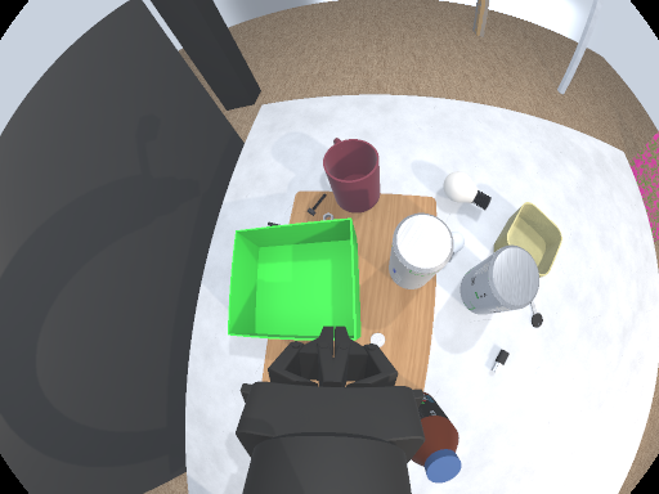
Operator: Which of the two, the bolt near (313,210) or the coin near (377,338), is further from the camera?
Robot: The bolt
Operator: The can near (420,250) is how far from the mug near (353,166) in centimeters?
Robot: Approx. 21.7cm
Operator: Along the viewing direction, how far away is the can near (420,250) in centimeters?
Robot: Approx. 23.1cm
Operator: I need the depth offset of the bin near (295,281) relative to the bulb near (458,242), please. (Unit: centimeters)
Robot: Approx. 5.9cm
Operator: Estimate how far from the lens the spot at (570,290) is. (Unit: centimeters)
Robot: Approx. 26.8cm
